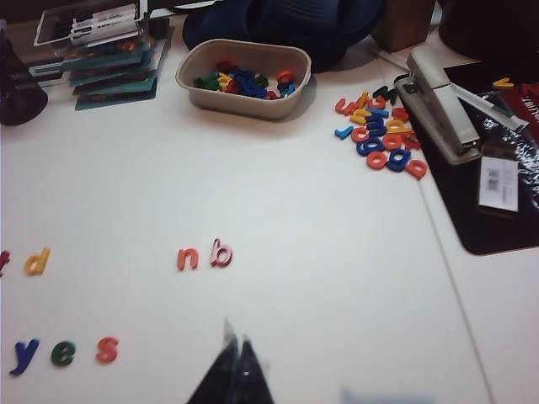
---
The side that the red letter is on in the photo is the left.
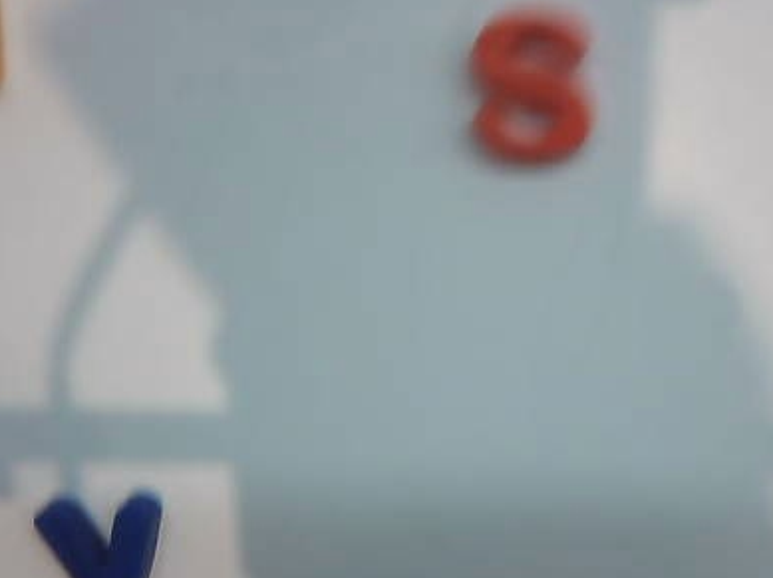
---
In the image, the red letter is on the right.
